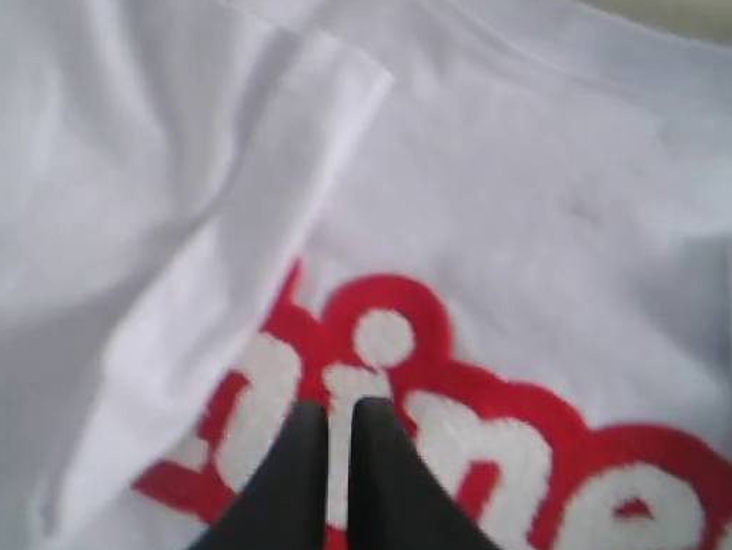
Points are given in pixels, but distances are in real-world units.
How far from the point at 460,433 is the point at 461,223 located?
6.0cm

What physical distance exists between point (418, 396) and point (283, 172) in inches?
3.04

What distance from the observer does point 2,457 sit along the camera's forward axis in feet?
0.66

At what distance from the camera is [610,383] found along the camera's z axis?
196mm

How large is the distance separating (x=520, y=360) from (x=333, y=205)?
0.07 meters

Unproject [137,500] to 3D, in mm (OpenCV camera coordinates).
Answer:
(-66, 65, 203)

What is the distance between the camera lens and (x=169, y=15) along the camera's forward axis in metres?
0.22

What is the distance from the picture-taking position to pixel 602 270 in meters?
0.20

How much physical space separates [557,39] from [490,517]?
0.14 meters

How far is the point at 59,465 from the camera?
20.1cm

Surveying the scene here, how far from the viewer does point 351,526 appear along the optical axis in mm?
106

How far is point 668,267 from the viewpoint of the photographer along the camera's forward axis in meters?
0.20

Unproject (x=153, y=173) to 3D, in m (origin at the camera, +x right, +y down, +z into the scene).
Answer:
(-0.065, -0.031, 0.214)

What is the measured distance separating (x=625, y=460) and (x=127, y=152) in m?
0.17

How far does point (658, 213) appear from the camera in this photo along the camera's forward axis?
0.20 metres

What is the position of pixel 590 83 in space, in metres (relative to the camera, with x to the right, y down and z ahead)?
(0.066, -0.056, 0.210)

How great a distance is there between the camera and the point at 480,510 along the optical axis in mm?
194

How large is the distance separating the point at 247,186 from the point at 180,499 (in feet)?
0.30
